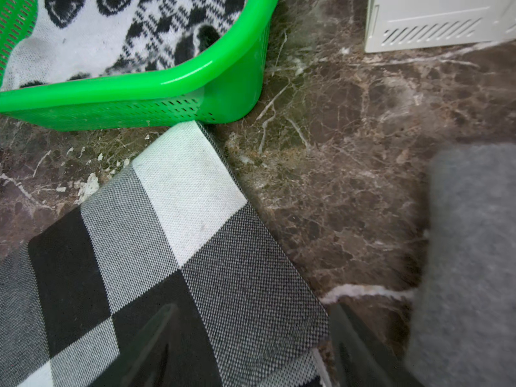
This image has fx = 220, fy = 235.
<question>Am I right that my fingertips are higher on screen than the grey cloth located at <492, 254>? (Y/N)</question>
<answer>N</answer>
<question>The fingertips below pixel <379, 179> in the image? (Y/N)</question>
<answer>Y</answer>
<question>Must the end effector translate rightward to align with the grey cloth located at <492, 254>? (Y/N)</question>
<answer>Y</answer>
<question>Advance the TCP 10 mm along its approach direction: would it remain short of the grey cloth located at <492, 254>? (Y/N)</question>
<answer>Y</answer>
